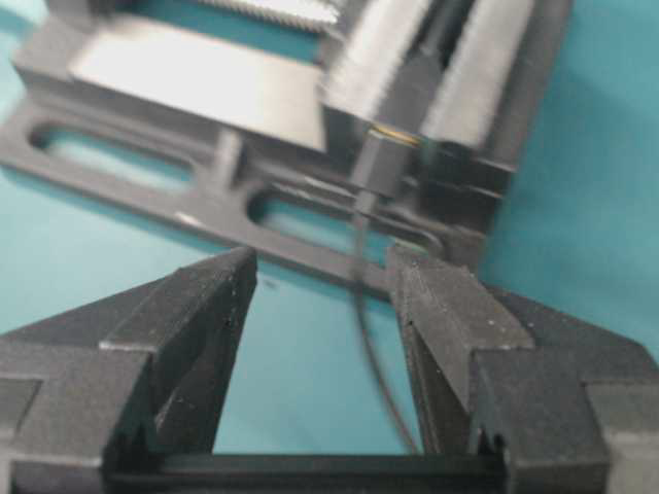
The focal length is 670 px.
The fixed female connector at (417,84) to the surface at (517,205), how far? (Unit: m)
0.078 metres
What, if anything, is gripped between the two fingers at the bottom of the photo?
Nothing, they're open
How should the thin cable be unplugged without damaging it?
Grip the plug's body and pull it straight out, rather than tugging on the cord.
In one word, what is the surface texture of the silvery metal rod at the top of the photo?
Threaded
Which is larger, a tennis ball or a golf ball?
A tennis ball is larger than a golf ball.
